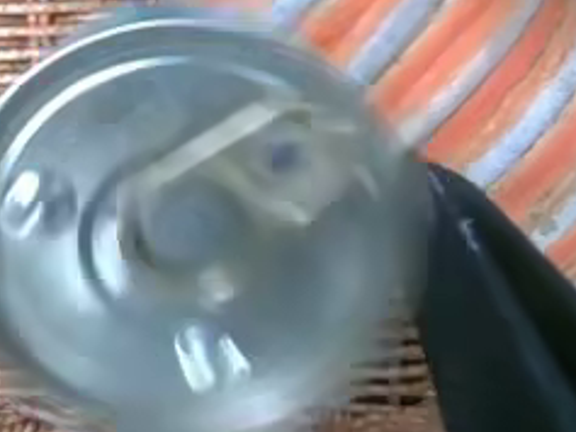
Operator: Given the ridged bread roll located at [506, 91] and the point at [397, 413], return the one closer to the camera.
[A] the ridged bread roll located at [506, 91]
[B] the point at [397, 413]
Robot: [A]
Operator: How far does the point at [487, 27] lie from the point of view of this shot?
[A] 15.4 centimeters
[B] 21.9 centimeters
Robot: [A]
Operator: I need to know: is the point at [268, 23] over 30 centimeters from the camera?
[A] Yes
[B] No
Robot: [B]
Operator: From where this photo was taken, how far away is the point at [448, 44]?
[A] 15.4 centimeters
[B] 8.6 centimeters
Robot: [A]
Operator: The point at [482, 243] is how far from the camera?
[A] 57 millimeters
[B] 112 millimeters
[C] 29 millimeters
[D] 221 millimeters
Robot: [B]
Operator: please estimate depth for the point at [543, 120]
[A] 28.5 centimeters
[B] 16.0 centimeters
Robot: [B]
